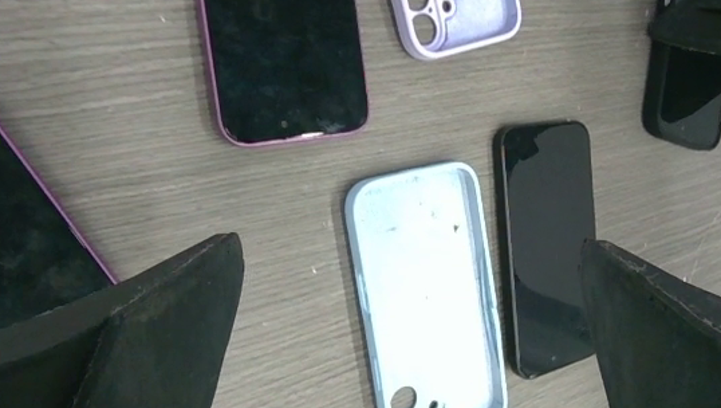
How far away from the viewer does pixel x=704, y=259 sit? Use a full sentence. Pixel x=704, y=259 is at a depth of 41.0 cm.
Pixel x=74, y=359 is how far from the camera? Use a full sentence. In camera coordinates, pixel x=74, y=359 has a depth of 8.2 cm.
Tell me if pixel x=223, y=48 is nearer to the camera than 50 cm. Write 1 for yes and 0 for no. 1
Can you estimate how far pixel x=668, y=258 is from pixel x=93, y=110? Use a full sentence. As the crow flies, pixel x=93, y=110 to pixel x=668, y=258 is 36.6 cm.
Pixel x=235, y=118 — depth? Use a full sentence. The distance between the lens and pixel x=235, y=118 is 25.1 cm.
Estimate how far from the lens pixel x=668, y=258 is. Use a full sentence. Judging by eye, pixel x=668, y=258 is 39.1 cm from the camera.
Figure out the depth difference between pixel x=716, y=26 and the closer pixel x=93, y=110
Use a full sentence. Pixel x=716, y=26 sits deeper in the scene than pixel x=93, y=110, by 7.9 cm.
